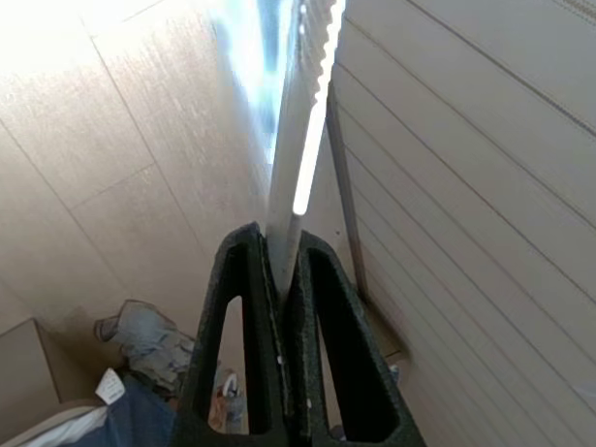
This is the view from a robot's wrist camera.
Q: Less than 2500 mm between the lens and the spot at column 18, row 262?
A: Yes
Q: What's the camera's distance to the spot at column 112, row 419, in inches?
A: 44.6 in
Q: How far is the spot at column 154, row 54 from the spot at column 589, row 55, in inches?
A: 28.1 in
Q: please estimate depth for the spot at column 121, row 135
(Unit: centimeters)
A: 116.0 cm
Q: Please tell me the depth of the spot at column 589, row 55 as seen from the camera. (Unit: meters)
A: 0.623 m
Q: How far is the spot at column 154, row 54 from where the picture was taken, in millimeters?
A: 1090 mm
